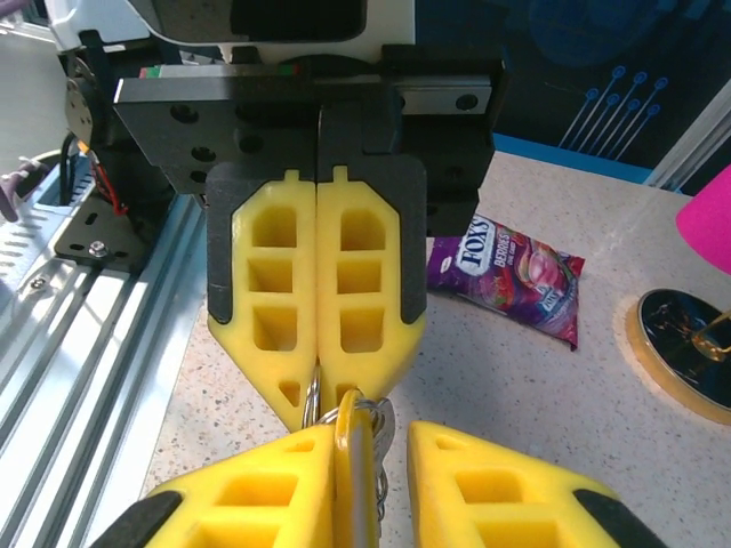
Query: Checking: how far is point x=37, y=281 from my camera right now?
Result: 342 mm
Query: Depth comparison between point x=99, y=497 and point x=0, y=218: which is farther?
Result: point x=0, y=218
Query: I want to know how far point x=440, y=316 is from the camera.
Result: 426 mm
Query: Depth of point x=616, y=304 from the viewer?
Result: 503 mm
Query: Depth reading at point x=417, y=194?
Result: 110 mm
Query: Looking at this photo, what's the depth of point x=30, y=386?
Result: 296 mm
